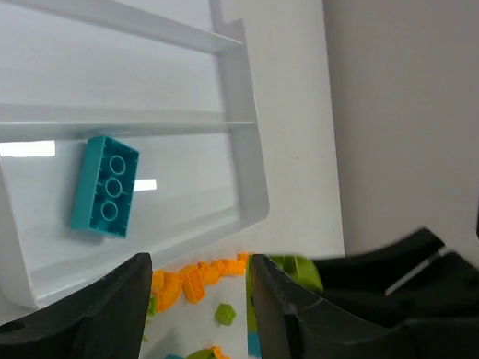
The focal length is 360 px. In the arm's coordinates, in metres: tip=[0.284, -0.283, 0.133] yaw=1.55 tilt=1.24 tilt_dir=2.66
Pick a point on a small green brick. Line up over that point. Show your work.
Small green brick: at (225, 314)
Going straight down, the gripper lands at: (52, 263)
Gap right in the image ~ 0.179 m
Gap up in the image ~ -0.049 m
Image right, in the arm's axes = (cos(yaw), sin(yaw)) = (cos(1.55), sin(1.55)) = (0.021, 1.000)
Image up, in the arm's axes = (-sin(yaw), cos(yaw)) = (-1.000, 0.021)
Move = gap right * image right + gap up * image up = 0.179 * (0.021, 1.000) + (-0.049) * (-1.000, 0.021) = (0.053, 0.178) m
Target = tip + move = (0.284, -0.283) + (0.053, 0.178) = (0.337, -0.105) m
Distance to move = sqrt(0.053**2 + 0.178**2) = 0.186 m
Lined up already (within 0.02 m)? 0.186 >= 0.02, so no
